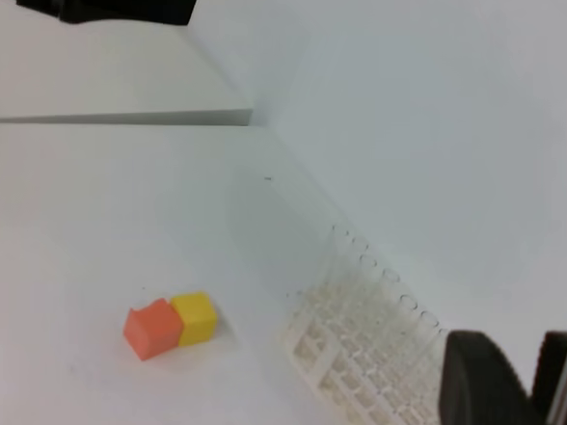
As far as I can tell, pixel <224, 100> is 1.018 m from the camera.
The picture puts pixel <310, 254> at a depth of 0.776 m.
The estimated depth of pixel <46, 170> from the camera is 0.710 m.
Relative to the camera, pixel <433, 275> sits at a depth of 0.738 m.
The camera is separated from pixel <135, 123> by 0.901 m.
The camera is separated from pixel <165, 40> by 1.101 m.
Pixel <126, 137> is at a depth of 0.828 m.
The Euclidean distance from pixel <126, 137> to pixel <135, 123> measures 0.079 m.
